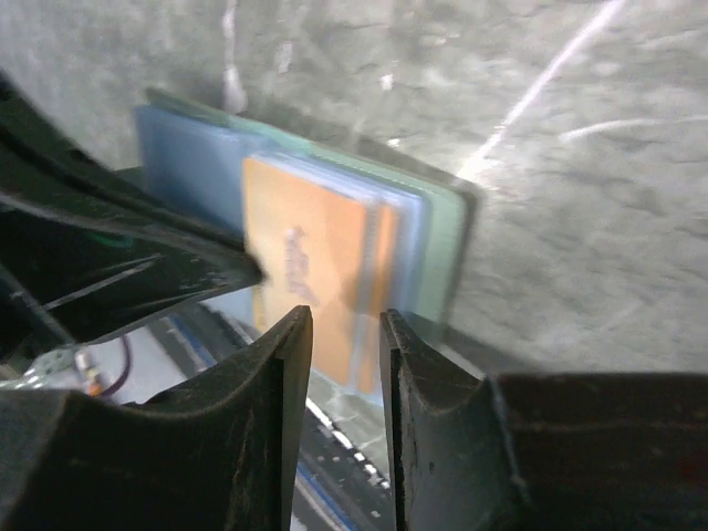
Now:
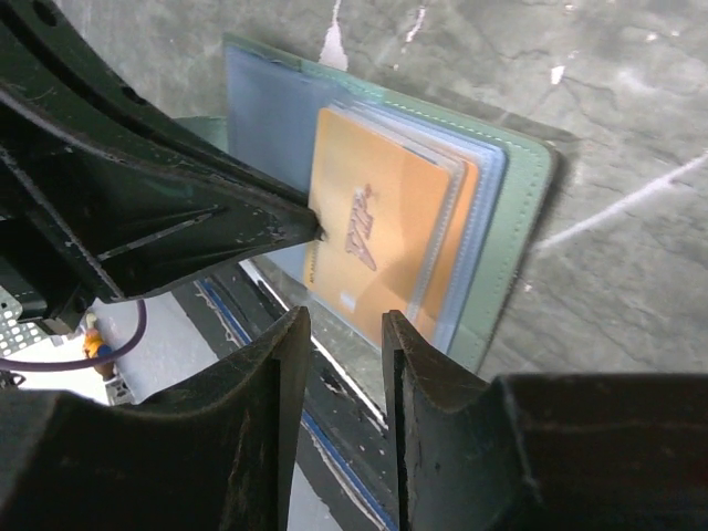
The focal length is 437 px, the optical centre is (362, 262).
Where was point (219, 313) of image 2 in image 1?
[189, 349]
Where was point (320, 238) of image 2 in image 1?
moved
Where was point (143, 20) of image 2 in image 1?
[96, 86]
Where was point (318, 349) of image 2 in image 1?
hidden
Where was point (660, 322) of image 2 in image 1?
[508, 283]
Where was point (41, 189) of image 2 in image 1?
out of view
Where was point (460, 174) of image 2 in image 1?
moved
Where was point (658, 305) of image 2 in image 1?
[502, 268]
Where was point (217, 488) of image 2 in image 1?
on the gripper
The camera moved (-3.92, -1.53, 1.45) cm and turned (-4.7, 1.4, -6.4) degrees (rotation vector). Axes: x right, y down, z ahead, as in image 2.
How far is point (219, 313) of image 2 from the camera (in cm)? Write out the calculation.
Same point in image 1: (189, 349)
Lens distortion: small
Corrected for the turn = (189, 349) rotated by (4.7, -1.4, 6.4) degrees = (172, 293)
Disparity in x = 172 - 219 = -47 px
Pixels from centre = 172 - 362 = -190 px
Depth = (focal length * move right - pixels from centre * move ahead) / disparity = (437 * (-3.92) - (-190) * 1.45) / (-47) = (-1713.04 - (-275.5)) / (-47) = -1437.54 / (-47) = 30.6 cm
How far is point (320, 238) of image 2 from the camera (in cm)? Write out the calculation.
Same point in image 1: it moved, so can't triangulate
Estimated depth: about 17.8 cm
